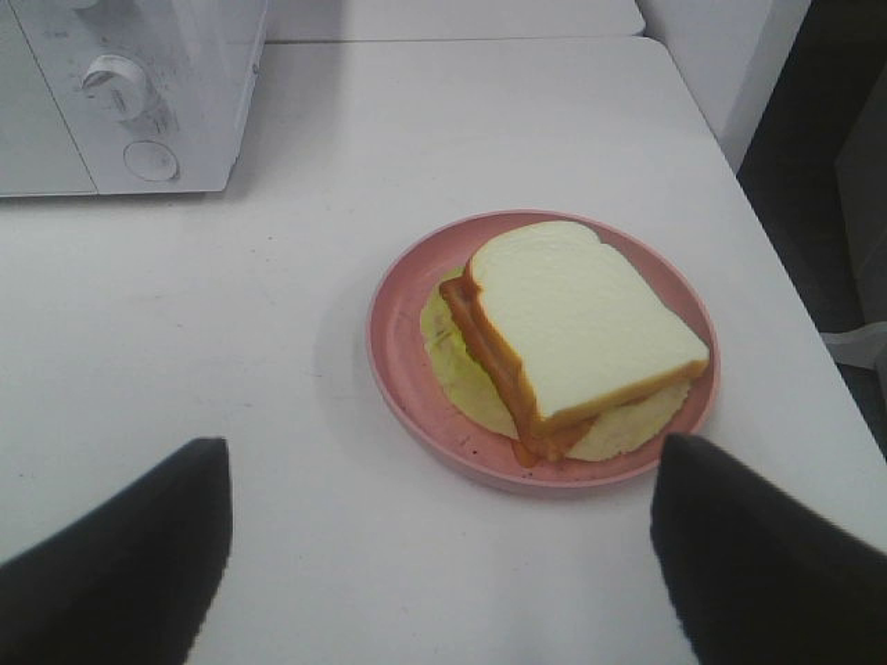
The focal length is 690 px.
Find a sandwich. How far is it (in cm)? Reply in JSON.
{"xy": [549, 317], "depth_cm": 39.4}
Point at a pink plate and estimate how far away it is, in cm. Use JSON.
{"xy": [478, 453], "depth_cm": 38.9}
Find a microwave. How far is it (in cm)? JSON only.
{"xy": [125, 93], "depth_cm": 43.2}
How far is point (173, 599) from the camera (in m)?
0.095
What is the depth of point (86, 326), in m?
0.454
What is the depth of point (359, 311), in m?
0.464
